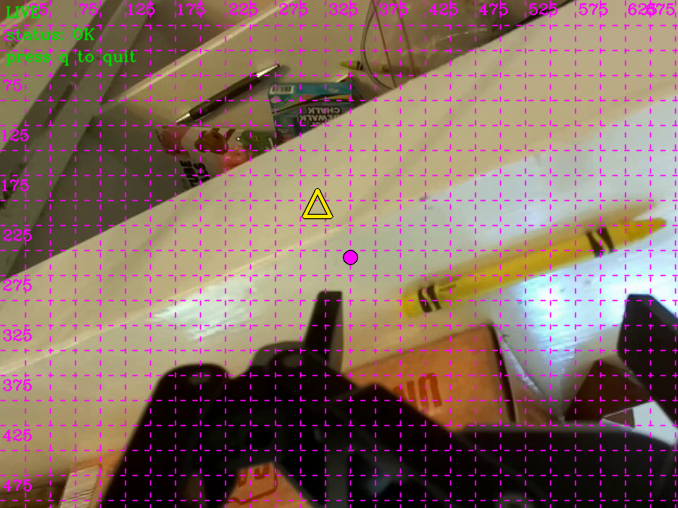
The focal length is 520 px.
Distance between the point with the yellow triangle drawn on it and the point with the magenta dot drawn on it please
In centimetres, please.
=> 2.2 centimeters
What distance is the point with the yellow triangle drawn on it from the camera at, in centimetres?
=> 17.8 centimeters
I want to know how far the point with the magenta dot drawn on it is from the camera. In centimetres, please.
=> 17.3 centimeters
